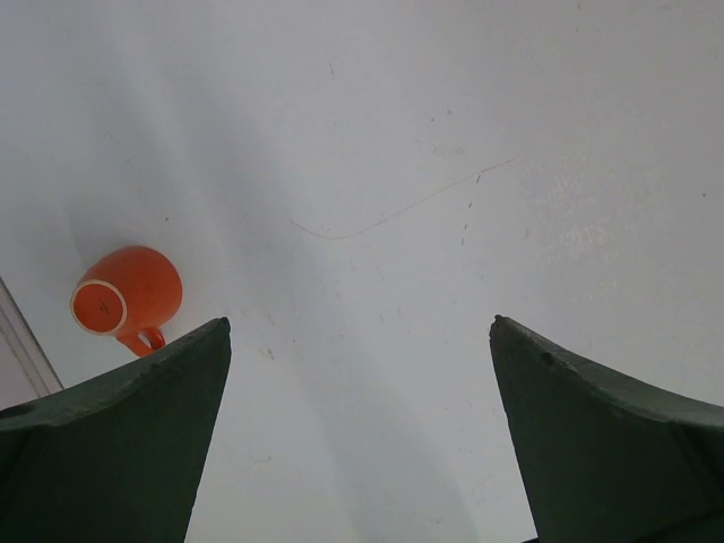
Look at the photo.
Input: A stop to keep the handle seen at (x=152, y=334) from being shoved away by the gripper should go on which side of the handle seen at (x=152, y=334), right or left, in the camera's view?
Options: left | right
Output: left
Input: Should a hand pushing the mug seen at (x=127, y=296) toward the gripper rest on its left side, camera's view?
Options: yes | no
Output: yes
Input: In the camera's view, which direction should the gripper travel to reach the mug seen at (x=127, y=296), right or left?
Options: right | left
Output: left
